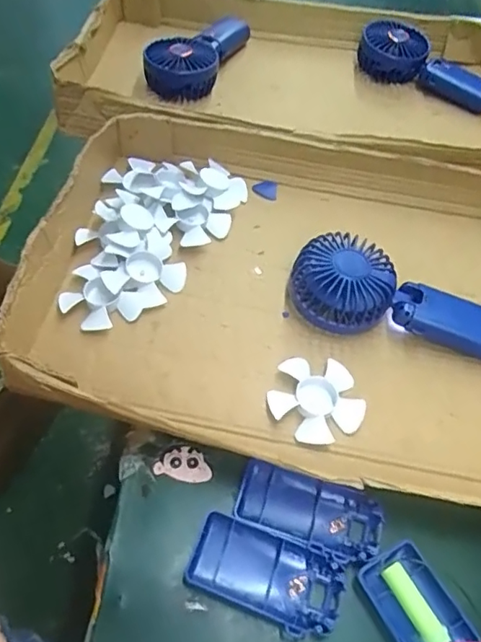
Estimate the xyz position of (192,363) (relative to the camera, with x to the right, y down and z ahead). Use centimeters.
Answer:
(-3.8, 3.3, 41.8)

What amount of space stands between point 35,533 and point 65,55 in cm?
85.4

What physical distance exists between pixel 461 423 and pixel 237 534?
19.3 cm

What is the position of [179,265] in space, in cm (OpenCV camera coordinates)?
(-5.5, -4.9, 46.5)

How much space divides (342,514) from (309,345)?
0.448ft

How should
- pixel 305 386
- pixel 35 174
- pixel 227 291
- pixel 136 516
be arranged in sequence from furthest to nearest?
pixel 35 174, pixel 227 291, pixel 305 386, pixel 136 516

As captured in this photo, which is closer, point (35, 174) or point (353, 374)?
point (353, 374)

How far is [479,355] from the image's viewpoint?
0.44 metres

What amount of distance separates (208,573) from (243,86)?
56.7 cm

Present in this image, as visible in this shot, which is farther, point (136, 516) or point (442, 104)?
point (442, 104)

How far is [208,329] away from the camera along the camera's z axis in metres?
0.44

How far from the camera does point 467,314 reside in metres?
0.44

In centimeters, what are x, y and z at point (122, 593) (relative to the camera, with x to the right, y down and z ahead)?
(-7.2, 16.6, 32.6)

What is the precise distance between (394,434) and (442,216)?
250mm

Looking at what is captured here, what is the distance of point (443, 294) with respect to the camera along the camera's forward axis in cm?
44.6

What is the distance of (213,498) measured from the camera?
0.36 metres

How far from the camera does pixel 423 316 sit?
431mm

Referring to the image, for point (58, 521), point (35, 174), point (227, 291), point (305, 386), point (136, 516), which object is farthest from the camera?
point (35, 174)

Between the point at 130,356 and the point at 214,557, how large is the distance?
16.1cm

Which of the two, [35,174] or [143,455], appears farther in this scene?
[35,174]

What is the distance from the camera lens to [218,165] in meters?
0.54

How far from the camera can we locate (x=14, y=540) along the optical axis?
1.01 meters

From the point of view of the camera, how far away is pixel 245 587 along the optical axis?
1.105 ft
